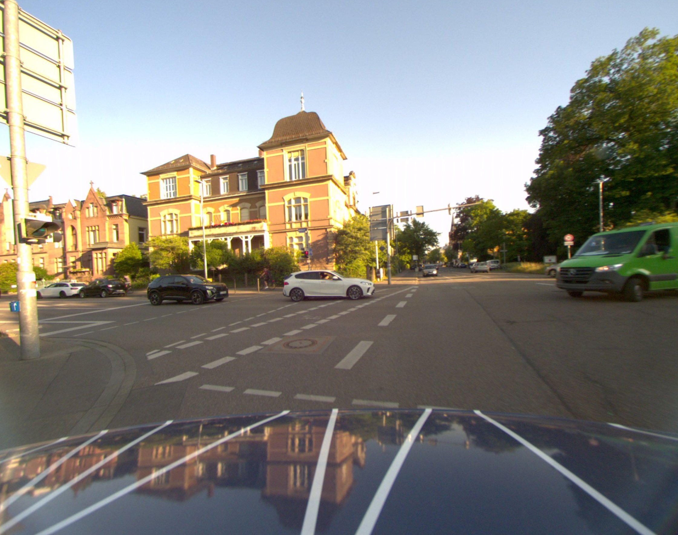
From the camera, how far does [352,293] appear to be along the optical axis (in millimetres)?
12430

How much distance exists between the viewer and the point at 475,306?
31.9 feet

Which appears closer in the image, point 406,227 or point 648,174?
point 648,174

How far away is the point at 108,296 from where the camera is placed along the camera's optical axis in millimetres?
22764

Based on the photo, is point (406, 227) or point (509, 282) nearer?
point (509, 282)

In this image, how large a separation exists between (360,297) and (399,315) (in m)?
3.56

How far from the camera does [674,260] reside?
8.26 m

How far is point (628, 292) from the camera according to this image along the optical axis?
28.1 ft

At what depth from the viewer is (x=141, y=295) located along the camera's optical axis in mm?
24475

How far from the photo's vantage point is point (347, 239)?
26268mm

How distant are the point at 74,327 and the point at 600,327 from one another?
15.8 meters

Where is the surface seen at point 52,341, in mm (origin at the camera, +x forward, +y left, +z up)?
(7651, 8096, -2107)

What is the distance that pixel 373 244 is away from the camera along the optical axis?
26468 millimetres

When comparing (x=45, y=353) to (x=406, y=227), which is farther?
(x=406, y=227)

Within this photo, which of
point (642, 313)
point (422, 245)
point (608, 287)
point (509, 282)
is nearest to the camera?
point (642, 313)

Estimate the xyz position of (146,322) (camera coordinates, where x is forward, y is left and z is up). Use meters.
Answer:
(9.91, 7.02, -2.02)

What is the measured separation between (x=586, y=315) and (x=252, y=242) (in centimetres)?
3011

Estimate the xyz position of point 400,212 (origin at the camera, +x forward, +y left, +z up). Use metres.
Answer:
(22.26, -4.89, 4.38)

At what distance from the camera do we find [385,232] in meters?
22.7

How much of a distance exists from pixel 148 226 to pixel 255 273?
81.3ft

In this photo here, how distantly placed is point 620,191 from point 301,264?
133ft

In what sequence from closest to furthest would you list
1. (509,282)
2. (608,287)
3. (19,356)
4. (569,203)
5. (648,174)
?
(19,356) → (608,287) → (509,282) → (648,174) → (569,203)

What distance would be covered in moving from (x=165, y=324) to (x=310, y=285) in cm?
578
